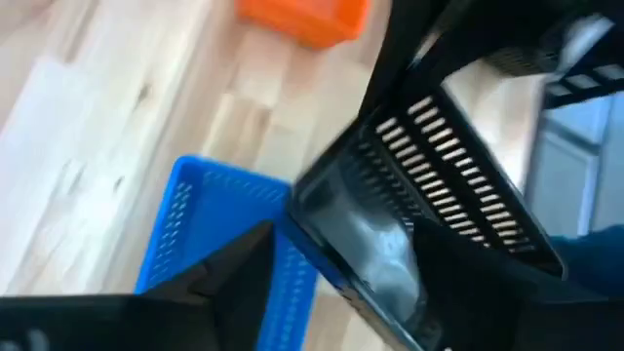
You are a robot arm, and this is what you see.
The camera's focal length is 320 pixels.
Q1. Distance between end-effector fingertips and the orange basket at column 324, row 22?
A1. Approximately 19.7 cm

Q2. Distance between end-effector fingertips and the blue basket at column 219, row 199?
A2. Approximately 18.1 cm

